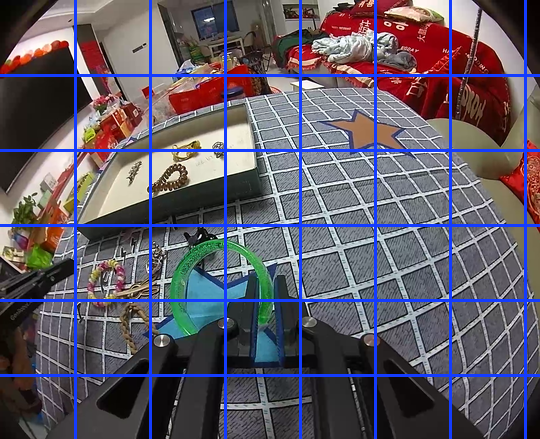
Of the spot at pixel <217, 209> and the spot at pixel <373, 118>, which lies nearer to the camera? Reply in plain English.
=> I'd say the spot at pixel <217, 209>.
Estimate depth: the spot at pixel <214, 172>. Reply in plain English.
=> Roughly 264 mm from the viewpoint.
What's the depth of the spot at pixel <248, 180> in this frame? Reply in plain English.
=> That's 211 mm.
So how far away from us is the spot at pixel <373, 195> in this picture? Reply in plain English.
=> The camera is 203 mm from the spot at pixel <373, 195>.
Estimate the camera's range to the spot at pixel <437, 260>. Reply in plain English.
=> The camera is 147 mm from the spot at pixel <437, 260>.
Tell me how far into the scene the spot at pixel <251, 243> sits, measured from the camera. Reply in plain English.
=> Around 195 mm.
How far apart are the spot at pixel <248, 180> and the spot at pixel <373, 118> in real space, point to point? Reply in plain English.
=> Estimated: 281 mm.
